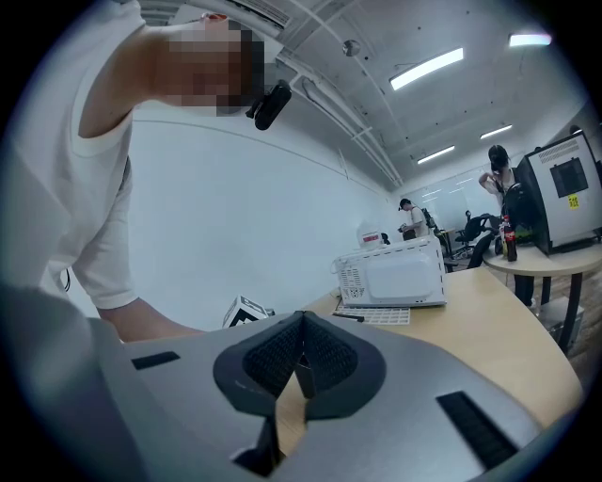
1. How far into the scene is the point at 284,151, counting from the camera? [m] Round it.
1.30 m
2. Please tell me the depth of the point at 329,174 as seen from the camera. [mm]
1797 mm
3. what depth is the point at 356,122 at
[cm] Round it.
170 cm
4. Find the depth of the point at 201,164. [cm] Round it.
74 cm
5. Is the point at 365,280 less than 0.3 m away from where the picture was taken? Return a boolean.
false
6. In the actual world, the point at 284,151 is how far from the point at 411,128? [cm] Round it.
428 cm
